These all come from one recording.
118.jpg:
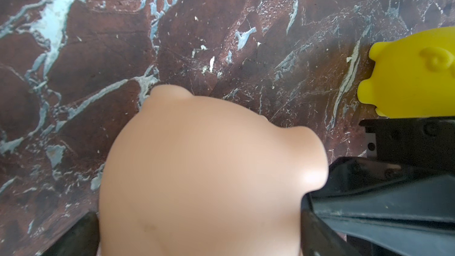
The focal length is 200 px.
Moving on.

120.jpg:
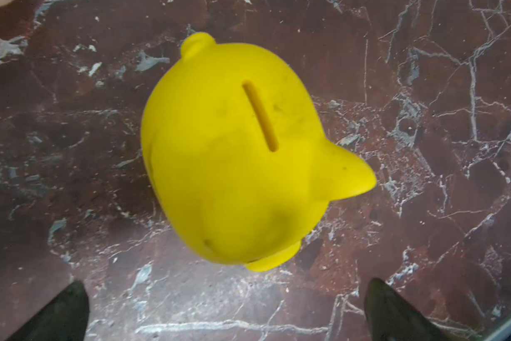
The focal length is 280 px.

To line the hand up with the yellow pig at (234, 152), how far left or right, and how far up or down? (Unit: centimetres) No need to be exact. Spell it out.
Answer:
right: zero centimetres, up: three centimetres
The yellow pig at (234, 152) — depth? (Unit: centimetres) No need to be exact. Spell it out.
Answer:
twelve centimetres
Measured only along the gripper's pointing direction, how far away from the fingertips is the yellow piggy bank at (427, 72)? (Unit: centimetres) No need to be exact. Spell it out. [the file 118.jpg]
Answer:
twelve centimetres
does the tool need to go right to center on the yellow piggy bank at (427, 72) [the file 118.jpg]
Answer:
yes
